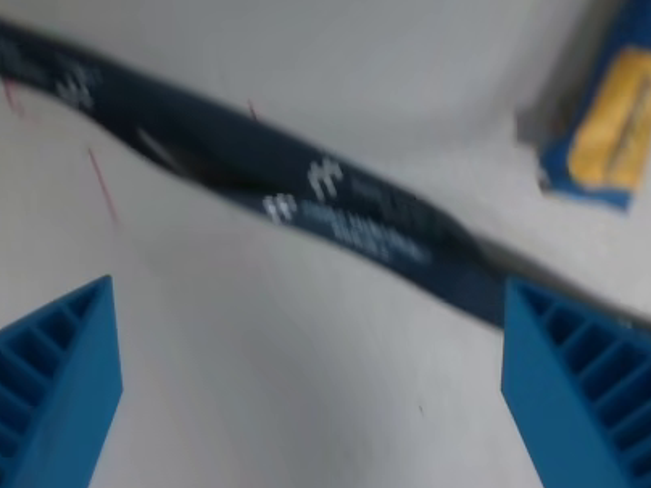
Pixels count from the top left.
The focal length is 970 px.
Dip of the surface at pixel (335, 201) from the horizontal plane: 9 degrees
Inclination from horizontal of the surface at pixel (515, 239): 0 degrees
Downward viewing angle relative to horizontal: 71 degrees
